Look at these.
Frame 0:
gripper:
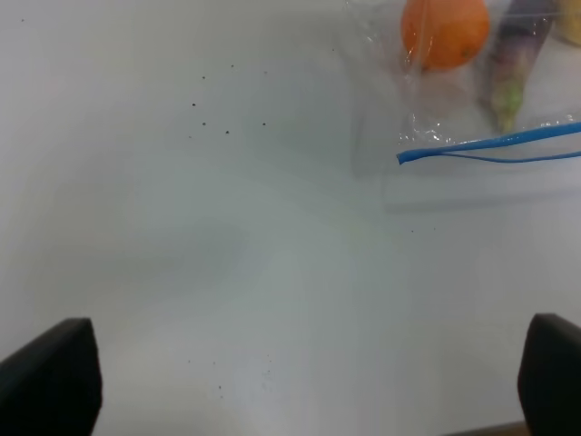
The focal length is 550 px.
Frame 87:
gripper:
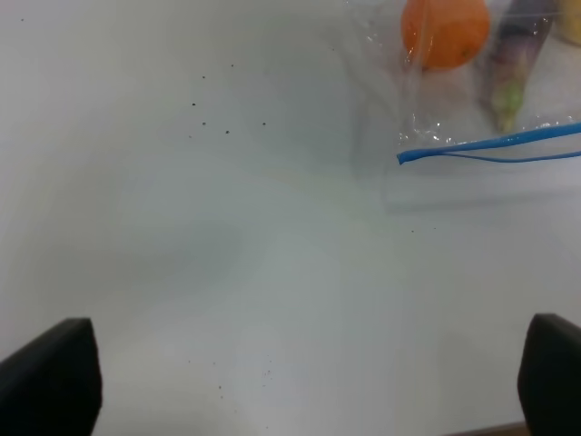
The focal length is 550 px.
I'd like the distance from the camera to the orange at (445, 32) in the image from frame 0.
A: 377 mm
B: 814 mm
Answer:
A
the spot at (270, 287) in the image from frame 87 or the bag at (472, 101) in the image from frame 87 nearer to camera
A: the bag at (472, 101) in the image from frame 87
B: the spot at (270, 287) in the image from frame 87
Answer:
B
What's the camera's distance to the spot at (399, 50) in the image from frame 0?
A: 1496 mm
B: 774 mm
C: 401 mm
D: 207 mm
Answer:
C
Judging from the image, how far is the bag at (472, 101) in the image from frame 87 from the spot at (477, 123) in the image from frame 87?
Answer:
18 mm.
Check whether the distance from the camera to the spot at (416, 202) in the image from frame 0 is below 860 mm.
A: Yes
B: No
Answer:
A
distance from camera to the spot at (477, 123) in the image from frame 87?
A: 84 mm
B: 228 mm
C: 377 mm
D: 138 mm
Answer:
C
